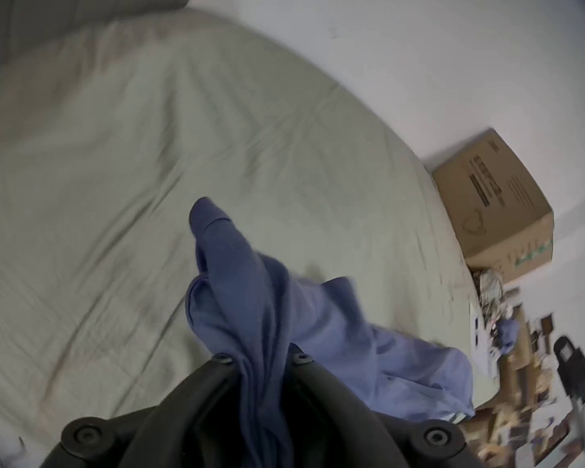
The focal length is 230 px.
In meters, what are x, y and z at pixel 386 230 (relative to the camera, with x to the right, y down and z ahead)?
(0.185, -0.008, 0.433)

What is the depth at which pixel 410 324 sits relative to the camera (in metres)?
0.347

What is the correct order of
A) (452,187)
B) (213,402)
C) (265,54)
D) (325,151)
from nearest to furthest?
(213,402) → (325,151) → (265,54) → (452,187)

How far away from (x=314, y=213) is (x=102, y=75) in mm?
413

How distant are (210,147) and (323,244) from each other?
19.7cm

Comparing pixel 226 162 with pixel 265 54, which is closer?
pixel 226 162

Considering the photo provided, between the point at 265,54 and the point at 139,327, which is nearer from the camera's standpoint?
the point at 139,327

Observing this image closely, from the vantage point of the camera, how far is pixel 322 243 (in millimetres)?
306

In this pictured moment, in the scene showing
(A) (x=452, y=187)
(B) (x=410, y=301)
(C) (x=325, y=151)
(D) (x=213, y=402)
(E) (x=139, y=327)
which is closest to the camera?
(D) (x=213, y=402)

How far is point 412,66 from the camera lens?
0.749 meters

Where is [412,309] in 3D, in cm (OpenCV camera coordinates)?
(22.1, 13.2, 37.0)

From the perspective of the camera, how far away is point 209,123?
0.292 m

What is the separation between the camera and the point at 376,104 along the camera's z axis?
934 millimetres

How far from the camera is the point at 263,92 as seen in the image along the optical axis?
0.435m

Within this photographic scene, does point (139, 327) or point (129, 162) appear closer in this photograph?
point (139, 327)

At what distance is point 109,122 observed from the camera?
200 millimetres

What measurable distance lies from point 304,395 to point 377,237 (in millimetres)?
369

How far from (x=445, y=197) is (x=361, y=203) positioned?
0.951 metres

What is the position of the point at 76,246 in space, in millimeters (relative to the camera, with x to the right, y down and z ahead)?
(-181, 8, 135)

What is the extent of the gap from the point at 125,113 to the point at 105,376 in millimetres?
301

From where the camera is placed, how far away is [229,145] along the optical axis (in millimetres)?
293

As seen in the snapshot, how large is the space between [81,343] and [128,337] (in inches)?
1.56

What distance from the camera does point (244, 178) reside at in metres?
0.280
